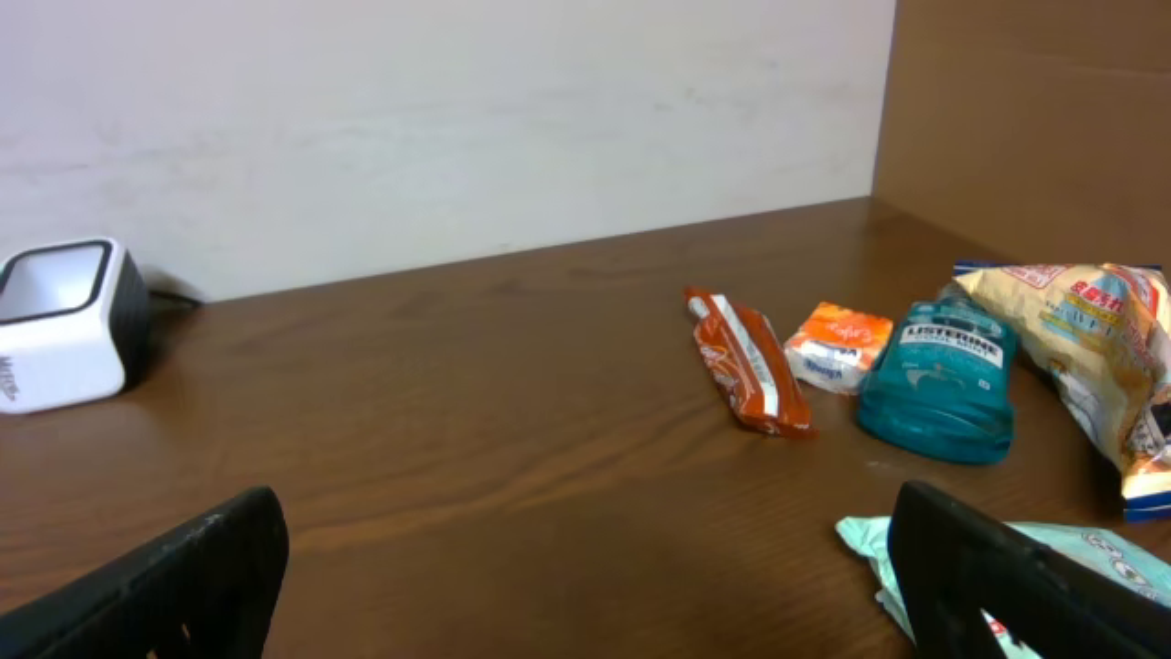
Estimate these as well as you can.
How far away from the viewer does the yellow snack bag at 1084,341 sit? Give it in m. 0.356 m.
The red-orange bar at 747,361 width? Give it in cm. 5.0 cm.
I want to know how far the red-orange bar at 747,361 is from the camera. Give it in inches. 15.6 in.
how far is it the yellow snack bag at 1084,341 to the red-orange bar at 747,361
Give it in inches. 7.8 in.
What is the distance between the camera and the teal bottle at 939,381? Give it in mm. 340 mm.
